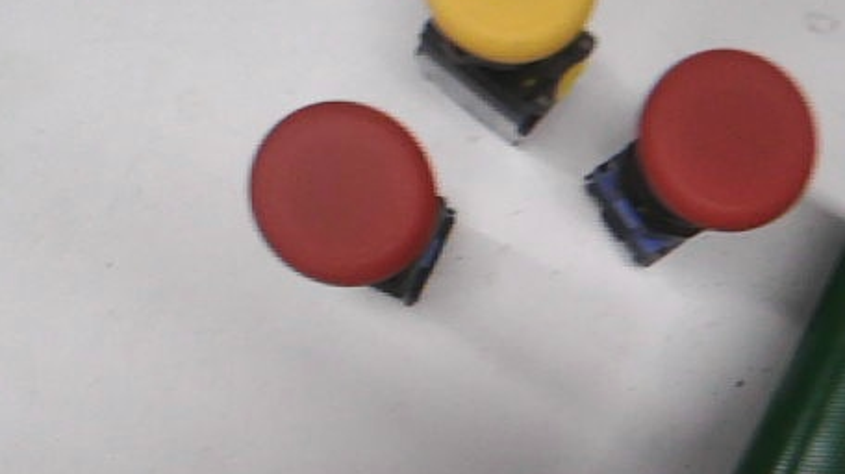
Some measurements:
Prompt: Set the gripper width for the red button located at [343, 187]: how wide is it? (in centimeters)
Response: 3.7 cm

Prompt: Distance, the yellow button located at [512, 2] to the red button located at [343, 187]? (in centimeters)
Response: 5.2 cm

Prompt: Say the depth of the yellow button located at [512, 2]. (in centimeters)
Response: 18.9 cm

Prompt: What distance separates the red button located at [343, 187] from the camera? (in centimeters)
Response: 18.6 cm

